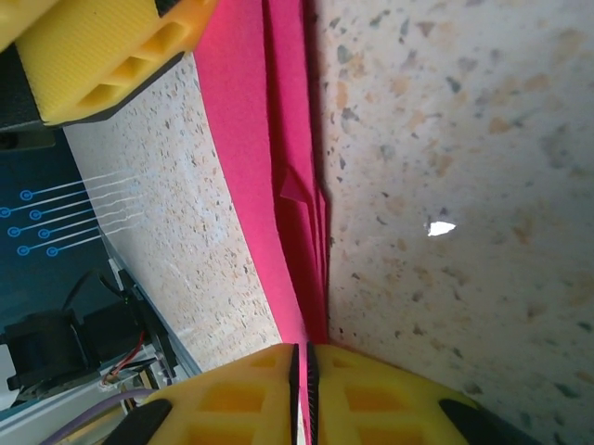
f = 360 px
Camera-to-stacked folded layers at 278,158 range?
[1] 5.5 cm [2] 8.0 cm
Answer:
[2] 8.0 cm
Which lies at the greater depth: the point at 46,311 or the point at 272,87?
[1] the point at 272,87 [2] the point at 46,311
Answer:
[2] the point at 46,311
camera to the point at 175,275 distance pls
[1] 43.5 cm [2] 23.6 cm [3] 80.3 cm [4] 12.8 cm
Answer:
[2] 23.6 cm
